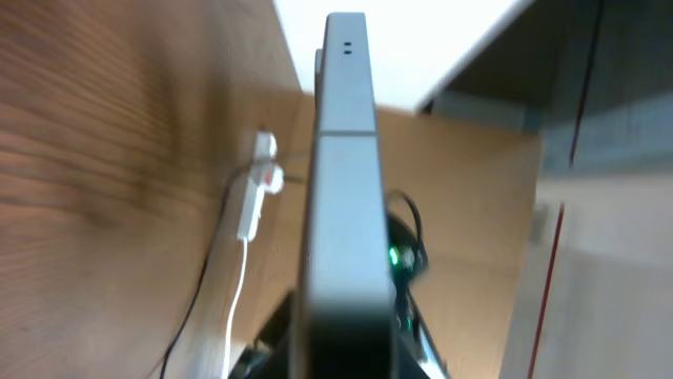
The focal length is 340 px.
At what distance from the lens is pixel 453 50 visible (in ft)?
2.094

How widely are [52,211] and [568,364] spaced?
12.923ft

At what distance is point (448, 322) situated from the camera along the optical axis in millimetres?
1050

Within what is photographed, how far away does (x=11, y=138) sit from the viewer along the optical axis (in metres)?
0.171

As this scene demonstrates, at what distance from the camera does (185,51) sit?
12.74 inches

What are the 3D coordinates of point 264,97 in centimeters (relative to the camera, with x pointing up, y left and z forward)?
(17.4, 14.1, 64.5)

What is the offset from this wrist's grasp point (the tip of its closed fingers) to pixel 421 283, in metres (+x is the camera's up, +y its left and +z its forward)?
(-0.255, -0.254, 0.957)

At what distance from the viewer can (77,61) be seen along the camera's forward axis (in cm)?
20.1

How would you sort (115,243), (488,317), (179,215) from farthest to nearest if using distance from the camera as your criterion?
(488,317) → (179,215) → (115,243)

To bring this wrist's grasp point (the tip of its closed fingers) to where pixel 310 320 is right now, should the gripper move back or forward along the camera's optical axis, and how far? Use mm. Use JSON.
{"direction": "back", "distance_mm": 36}

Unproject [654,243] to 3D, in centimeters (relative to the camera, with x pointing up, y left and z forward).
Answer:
(-37.0, -216.9, 232.5)

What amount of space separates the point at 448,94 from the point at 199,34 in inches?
34.20

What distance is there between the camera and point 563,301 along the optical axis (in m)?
3.066

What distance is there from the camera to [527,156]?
1041 millimetres

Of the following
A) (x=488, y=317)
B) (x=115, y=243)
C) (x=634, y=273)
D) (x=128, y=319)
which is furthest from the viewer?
(x=634, y=273)

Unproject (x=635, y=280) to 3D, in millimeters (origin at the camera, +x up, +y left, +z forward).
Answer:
(-673, -2205, 2513)

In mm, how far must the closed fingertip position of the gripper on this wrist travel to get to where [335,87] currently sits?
65

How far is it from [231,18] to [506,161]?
906 mm

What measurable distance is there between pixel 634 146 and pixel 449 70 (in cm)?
239.5

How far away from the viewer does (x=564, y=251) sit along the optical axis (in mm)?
3071

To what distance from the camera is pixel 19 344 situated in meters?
0.202

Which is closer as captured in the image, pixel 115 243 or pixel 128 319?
pixel 115 243

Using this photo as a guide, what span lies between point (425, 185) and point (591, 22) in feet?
7.819

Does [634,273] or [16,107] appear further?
[634,273]

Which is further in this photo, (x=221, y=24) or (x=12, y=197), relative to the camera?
(x=221, y=24)

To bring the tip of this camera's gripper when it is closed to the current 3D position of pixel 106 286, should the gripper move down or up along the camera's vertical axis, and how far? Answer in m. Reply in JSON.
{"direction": "down", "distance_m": 0.045}

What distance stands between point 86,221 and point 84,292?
56 mm
